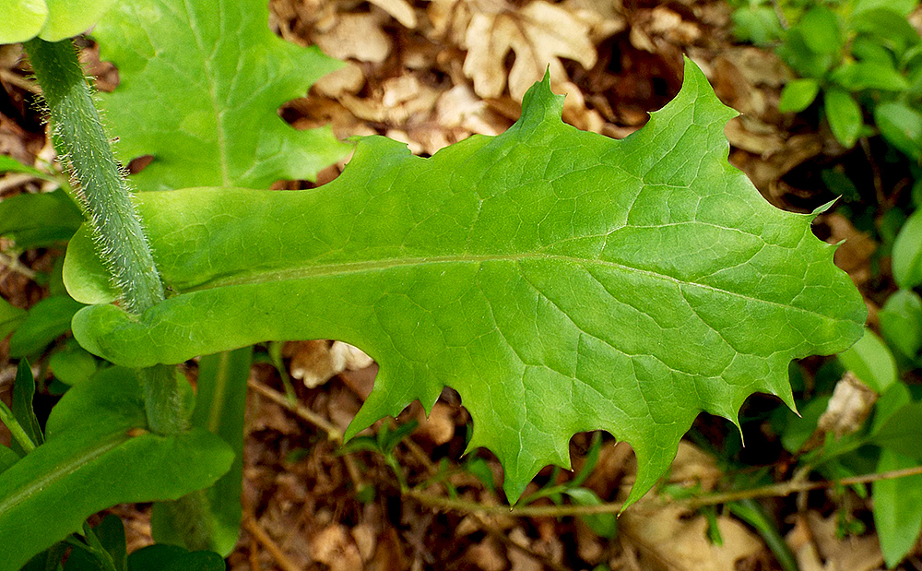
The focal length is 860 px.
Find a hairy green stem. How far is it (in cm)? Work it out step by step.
Pixel: (105, 209)
Opposite edges: (50, 43), (180, 431)
Apparent size = √((180 - 50)² + (431 - 43)²) = 409 px
True size ≈ 7.4 cm
Distance = focal length × true size / apparent size = 860 × 7.4 / 409 = 15.6 cm
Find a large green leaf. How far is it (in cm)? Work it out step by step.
Pixel: (507, 279)
Opposite edges: (65, 267), (850, 284)
Apparent size = √((850 - 65)² + (284 - 267)²) = 785 px
True size ≈ 14.2 cm
Distance = focal length × true size / apparent size = 860 × 14.2 / 785 = 15.6 cm
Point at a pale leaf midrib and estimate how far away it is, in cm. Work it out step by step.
Pixel: (455, 257)
Opposite edges: (183, 290), (828, 317)
Apparent size = √((828 - 183)² + (317 - 290)²) = 646 px
True size ≈ 12.3 cm
Distance = focal length × true size / apparent size = 860 × 12.3 / 646 = 16.4 cm
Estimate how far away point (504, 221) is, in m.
0.16
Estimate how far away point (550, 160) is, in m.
0.16
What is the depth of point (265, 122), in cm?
20.2
